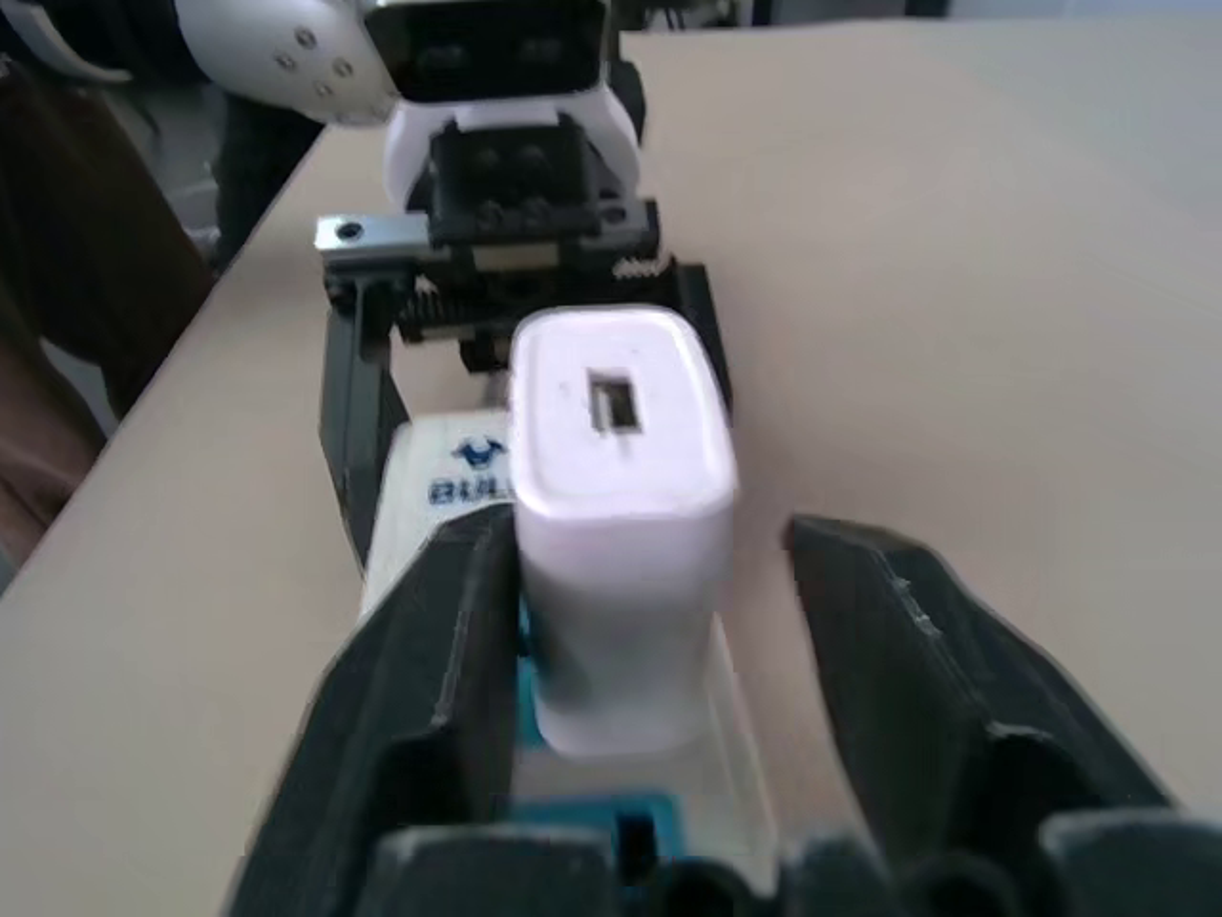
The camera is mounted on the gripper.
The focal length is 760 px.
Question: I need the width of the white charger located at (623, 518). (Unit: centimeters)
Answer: 2.5cm

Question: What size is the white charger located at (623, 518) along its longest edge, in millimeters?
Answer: 62mm

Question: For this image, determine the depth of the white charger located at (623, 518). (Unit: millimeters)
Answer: 77mm

